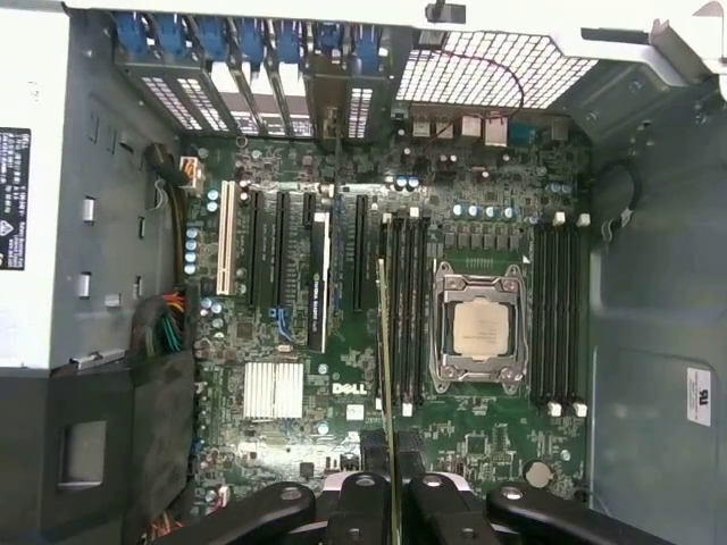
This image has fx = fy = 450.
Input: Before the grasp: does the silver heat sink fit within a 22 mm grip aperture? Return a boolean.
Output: false
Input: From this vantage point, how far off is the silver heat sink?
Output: 340 mm
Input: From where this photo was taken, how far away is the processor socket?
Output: 351 mm
